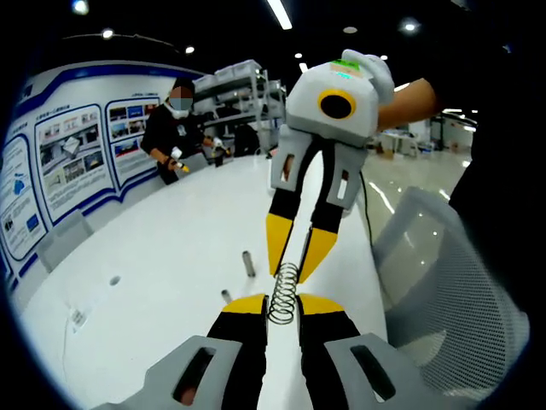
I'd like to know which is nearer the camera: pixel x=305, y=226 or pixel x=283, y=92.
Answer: Pixel x=305, y=226
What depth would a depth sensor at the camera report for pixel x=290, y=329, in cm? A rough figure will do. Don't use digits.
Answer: Twenty-two centimetres
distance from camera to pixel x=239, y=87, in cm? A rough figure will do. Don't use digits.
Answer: Two hundred thirty-three centimetres
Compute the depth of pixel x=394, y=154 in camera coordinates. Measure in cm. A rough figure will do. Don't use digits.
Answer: Four hundred one centimetres
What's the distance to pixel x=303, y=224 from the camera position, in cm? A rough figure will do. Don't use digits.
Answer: Forty-eight centimetres
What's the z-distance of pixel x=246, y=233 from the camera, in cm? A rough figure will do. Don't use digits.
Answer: Forty-seven centimetres
